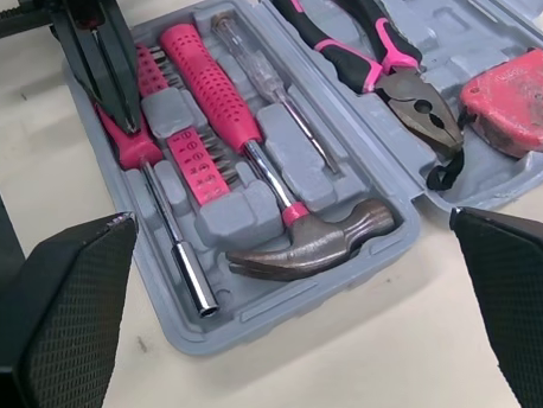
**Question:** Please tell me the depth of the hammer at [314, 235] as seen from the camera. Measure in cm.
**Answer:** It's 21.0 cm away.

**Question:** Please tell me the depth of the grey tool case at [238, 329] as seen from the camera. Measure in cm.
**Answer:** It's 18.9 cm away.

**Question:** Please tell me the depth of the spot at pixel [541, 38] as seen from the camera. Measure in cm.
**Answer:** It's 26.5 cm away.

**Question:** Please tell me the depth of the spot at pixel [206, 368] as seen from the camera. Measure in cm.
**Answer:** It's 19.3 cm away.

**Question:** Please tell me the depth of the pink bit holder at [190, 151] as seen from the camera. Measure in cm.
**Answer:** It's 23.5 cm away.

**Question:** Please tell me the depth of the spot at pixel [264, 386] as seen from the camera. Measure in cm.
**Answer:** It's 19.0 cm away.

